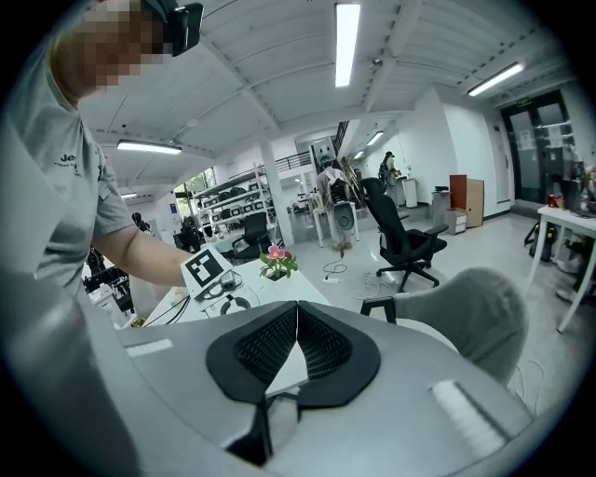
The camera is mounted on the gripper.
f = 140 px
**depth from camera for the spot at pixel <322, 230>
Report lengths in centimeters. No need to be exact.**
348 cm

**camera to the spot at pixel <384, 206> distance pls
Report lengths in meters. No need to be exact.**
0.99 m

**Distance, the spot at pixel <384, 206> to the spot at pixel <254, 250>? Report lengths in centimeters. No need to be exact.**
191 cm

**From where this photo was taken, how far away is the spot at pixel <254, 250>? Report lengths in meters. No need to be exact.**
2.22 m

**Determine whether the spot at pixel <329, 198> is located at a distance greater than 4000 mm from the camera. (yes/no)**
no

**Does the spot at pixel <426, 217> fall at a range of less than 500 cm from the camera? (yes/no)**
yes

